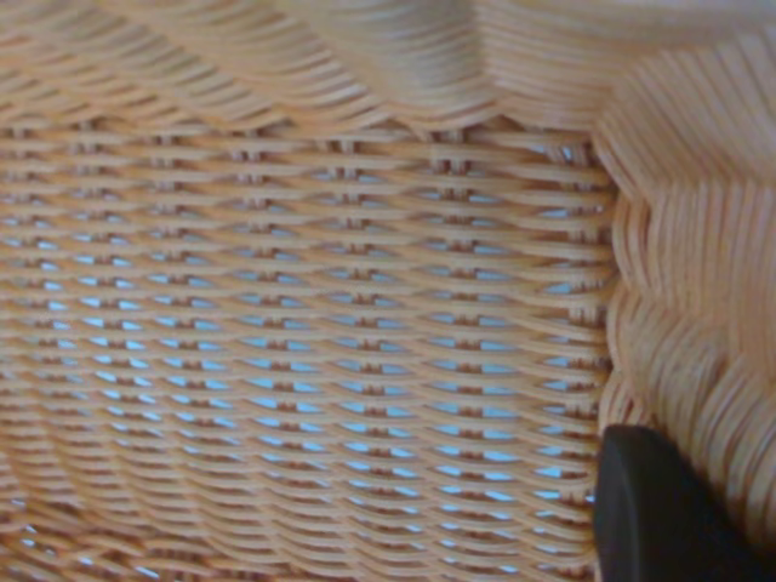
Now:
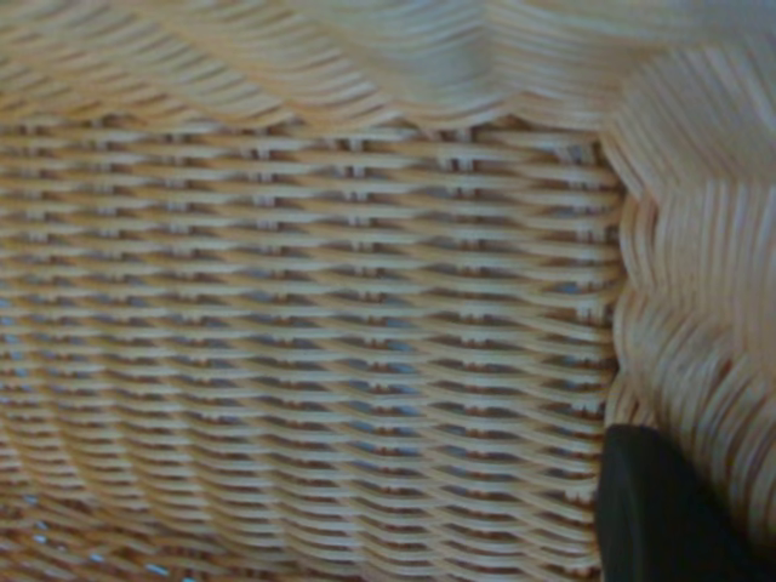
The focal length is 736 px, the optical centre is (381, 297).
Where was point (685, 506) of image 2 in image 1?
on the gripper
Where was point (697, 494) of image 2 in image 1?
on the gripper
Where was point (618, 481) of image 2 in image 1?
on the gripper
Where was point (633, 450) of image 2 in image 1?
on the gripper
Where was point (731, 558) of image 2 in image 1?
on the gripper
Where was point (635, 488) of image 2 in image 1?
on the gripper
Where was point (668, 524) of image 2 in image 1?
on the gripper
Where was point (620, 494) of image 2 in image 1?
on the gripper
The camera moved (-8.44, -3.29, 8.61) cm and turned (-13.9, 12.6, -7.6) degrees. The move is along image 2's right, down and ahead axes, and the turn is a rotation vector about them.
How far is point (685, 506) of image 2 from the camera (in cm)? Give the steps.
In image 1: it moves with the camera, so can't triangulate
Estimated depth ≈ 9.8 cm
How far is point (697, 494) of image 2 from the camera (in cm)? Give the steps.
In image 1: it moves with the camera, so can't triangulate
Estimated depth ≈ 10.1 cm
